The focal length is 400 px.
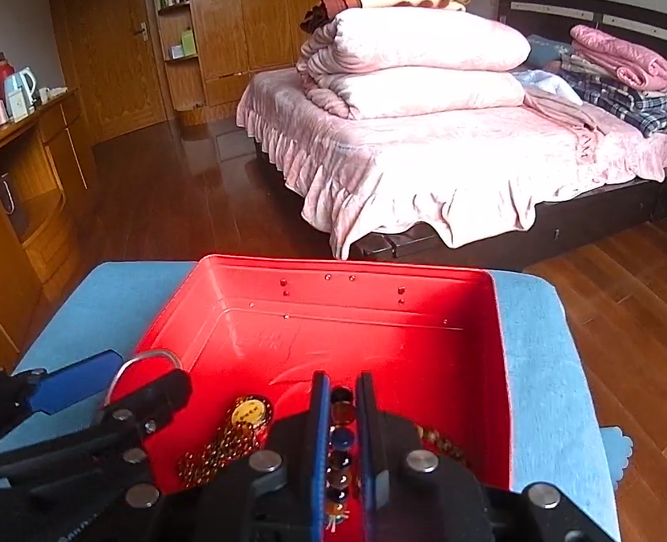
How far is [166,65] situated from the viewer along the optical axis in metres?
2.861

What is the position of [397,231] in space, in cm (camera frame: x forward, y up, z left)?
(91.9, 9.4, -14.9)

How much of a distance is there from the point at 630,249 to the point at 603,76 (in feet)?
2.302

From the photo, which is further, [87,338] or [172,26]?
[172,26]

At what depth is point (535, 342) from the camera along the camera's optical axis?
0.310 meters

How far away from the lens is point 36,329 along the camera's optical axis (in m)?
1.077

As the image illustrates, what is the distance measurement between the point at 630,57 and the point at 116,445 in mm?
1716

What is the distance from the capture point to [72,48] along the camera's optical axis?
8.544ft

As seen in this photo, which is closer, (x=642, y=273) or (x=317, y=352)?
(x=317, y=352)

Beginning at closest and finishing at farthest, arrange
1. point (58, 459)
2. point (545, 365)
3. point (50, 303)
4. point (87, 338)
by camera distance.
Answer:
point (58, 459) < point (545, 365) < point (87, 338) < point (50, 303)

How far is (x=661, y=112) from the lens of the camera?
1.050 metres

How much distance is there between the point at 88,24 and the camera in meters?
2.543

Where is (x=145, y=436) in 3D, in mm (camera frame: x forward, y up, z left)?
(126, -60, 70)

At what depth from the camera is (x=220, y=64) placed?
2807mm

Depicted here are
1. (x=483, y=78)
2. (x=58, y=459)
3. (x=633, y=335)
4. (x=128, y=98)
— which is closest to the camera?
(x=58, y=459)

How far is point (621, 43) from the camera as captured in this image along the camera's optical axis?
1031 millimetres

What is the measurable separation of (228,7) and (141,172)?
1515mm

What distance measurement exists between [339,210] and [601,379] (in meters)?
0.805

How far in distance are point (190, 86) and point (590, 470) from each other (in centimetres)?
356.2

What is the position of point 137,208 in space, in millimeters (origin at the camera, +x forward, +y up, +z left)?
(1870, 332, 1024)

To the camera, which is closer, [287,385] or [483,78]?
[287,385]

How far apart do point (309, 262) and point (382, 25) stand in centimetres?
83.9

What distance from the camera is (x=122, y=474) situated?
0.085m
